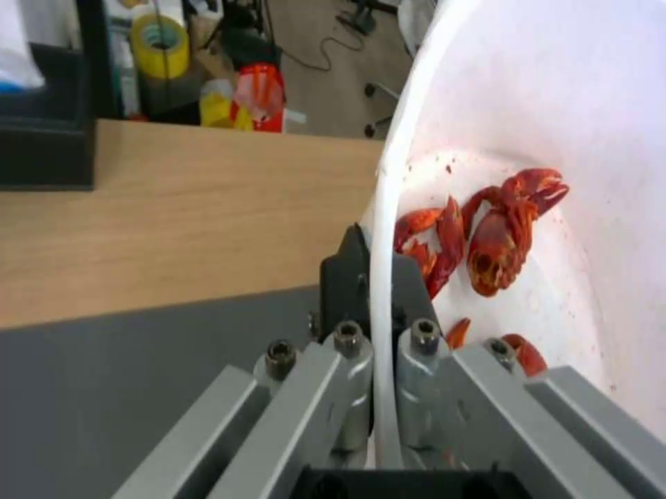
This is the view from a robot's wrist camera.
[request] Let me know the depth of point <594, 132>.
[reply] About 19.7 cm
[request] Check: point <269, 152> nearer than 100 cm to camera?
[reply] Yes
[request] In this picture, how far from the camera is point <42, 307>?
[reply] About 40.8 cm
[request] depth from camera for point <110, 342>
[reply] About 41.8 cm
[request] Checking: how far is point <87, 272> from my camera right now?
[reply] About 44.5 cm
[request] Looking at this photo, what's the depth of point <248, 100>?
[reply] About 154.8 cm
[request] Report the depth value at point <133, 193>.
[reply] About 51.8 cm
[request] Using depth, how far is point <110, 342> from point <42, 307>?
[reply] About 8.5 cm
